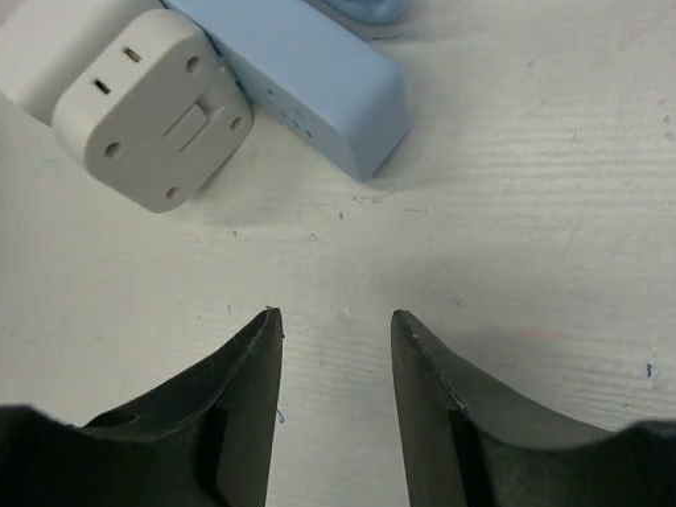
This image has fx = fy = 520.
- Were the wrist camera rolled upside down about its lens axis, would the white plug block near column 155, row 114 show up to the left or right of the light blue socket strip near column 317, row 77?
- right
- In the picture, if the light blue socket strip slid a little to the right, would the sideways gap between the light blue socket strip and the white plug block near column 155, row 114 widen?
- yes
